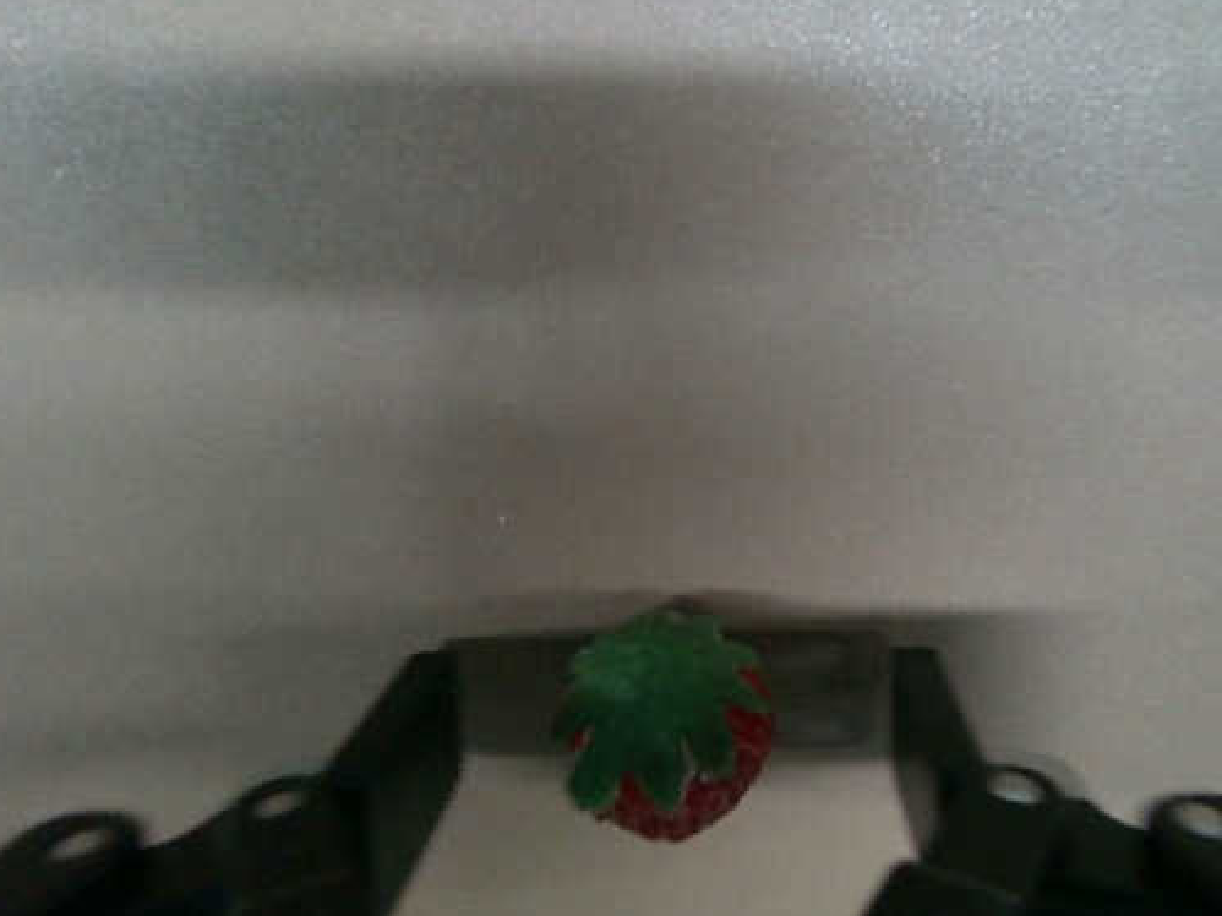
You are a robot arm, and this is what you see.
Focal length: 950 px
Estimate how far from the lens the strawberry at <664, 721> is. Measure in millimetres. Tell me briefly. The camera is separated from the strawberry at <664, 721> by 131 millimetres.
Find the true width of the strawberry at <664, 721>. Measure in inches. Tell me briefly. Measured across, the strawberry at <664, 721> comes to 1.2 inches.
